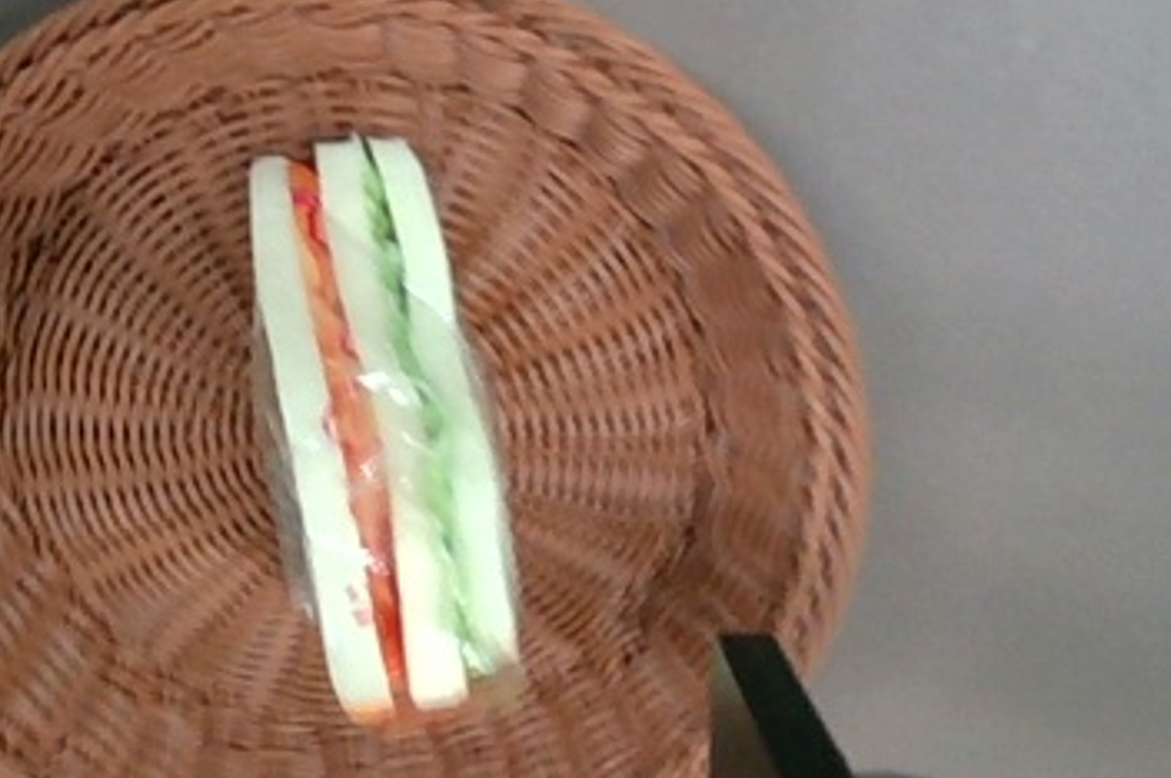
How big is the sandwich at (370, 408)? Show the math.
Actual size ≈ 14.6 cm
Endpoints: (314, 152), (438, 711)
Apparent size = √((438 - 314)² + (711 - 152)²) = 573 px
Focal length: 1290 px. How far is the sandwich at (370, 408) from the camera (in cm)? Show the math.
Depth = focal length · actual size / apparent size = 1290 · 14.6 / 573 = 32.9 cm
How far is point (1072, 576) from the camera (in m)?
0.424
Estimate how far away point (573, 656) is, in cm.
41.3
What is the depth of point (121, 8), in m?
0.327
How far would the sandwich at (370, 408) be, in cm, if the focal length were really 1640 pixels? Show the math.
Depth = focal length · actual size / apparent size = 1640 · 14.6 / 573 = 41.8 cm
